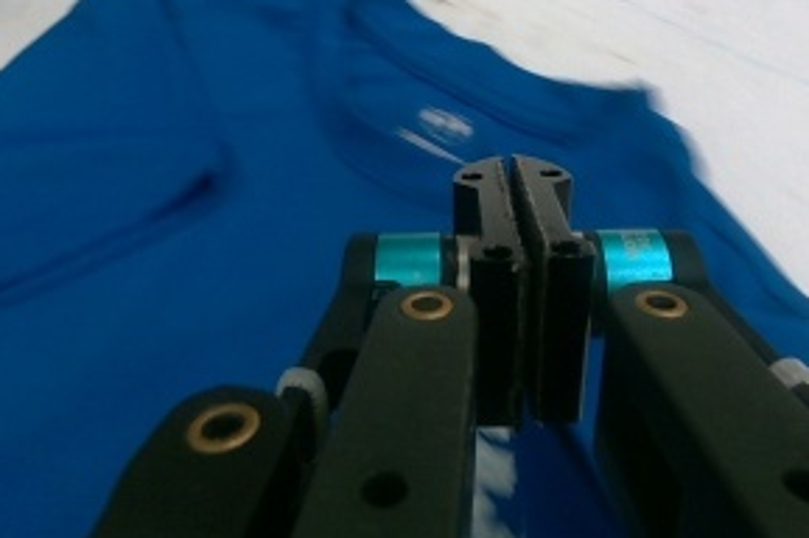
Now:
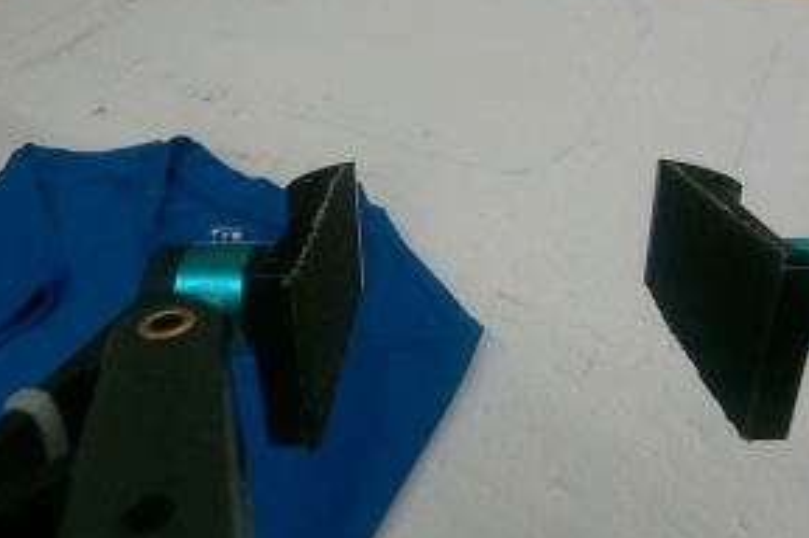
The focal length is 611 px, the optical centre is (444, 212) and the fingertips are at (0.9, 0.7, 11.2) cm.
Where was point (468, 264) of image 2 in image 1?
[787, 220]
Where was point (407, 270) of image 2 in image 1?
[704, 215]
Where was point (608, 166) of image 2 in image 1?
out of view
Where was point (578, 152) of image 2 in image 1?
out of view
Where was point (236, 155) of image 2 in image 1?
out of view
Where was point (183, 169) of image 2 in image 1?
[361, 9]
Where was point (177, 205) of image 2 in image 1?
[362, 64]
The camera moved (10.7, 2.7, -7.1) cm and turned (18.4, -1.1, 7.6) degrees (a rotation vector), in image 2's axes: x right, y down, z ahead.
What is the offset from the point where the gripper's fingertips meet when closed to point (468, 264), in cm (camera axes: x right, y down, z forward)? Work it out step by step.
Same point in image 1: (787, 220)
Lens distortion: small
With the camera's turn undone = (787, 220) rotated by (-18.4, 1.1, -7.6) degrees = (830, 374)
Disparity in x = 830 - 468 = 362 px
Pixels from centre = 830 - 444 = 386 px
Depth = (focal length * move right - pixels from centre * move ahead) / disparity = (611 * 10.7 - 386 * (-7.1)) / 362 = (6537.7 - (-2740.6)) / 362 = 9278.3 / 362 = 25.6 cm
Right of the camera = (x - centre x) * depth / focal length = (468 - 444) * 25.6 / 611 = 1.0 cm
Down from the camera = (y - centre y) * depth / focal length = (264 - 212) * 25.6 / 611 = 2.2 cm
Offset = (right, down, depth) - fingertips = (1.0, 2.2, 25.6) - (0.9, 0.7, 11.2) = (0.1, 1.5, 14.4) cm
If I closed now, would that point be between the fingertips? no
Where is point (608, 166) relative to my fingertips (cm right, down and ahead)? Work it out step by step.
Same point in image 1: out of view, so can't triangulate
Depth by eye: about 28.4 cm
Right of the camera = (x - centre x) * depth / focal length = (608 - 444) * 28.4 / 611 = 7.6 cm
Down from the camera = (y - centre y) * depth / focal length = (166 - 212) * 28.4 / 611 = -2.1 cm
Offset = (right, down, depth) - fingertips = (7.6, -2.1, 28.4) - (0.9, 0.7, 11.2) = (6.7, -2.8, 17.2) cm
If I closed now, would that point be between the fingertips? no
